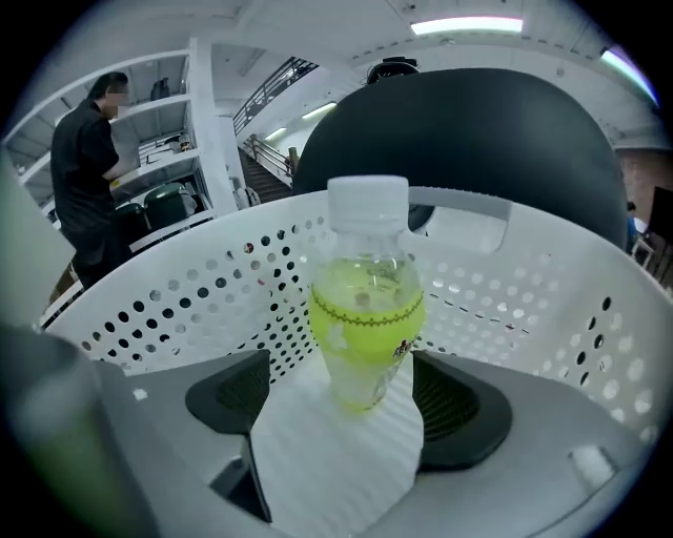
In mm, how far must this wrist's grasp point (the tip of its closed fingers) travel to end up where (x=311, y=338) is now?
103

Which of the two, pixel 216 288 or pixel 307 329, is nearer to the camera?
pixel 216 288

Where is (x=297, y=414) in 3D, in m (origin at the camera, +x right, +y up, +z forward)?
(-0.047, -0.169, 0.153)

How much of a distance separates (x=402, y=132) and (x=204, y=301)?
248 millimetres

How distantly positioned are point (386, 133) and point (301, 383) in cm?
32.5

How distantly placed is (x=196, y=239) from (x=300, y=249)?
9.0 cm

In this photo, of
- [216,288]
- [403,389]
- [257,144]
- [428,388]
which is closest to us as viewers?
[428,388]

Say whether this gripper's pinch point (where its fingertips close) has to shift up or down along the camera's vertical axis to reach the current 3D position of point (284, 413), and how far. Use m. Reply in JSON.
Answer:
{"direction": "down", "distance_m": 0.116}

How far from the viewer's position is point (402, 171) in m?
0.145

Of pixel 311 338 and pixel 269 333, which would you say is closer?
pixel 269 333

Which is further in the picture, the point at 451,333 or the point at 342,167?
the point at 342,167

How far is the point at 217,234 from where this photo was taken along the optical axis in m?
0.098

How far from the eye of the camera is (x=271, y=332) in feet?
0.499

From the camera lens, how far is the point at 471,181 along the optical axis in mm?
106

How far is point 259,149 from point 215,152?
13.991 feet

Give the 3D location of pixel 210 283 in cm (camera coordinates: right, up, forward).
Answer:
(-9.4, -0.6, 10.1)

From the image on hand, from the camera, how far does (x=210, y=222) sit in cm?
9.2

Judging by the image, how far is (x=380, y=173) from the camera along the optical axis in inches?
6.29

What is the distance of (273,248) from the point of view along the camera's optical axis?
13.3 centimetres

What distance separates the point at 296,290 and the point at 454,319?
0.158 meters

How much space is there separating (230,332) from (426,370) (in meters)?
0.146

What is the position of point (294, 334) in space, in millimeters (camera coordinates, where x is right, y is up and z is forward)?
(-48, -70, 176)

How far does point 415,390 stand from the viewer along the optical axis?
7.0 cm

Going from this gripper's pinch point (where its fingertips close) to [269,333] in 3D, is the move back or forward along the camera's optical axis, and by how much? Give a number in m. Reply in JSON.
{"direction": "forward", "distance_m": 0.044}

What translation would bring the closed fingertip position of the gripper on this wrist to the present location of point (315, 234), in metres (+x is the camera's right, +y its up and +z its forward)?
(-0.014, 0.095, 0.055)

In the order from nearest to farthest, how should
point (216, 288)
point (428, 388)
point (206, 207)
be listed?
point (428, 388) → point (216, 288) → point (206, 207)

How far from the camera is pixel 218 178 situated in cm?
106.9
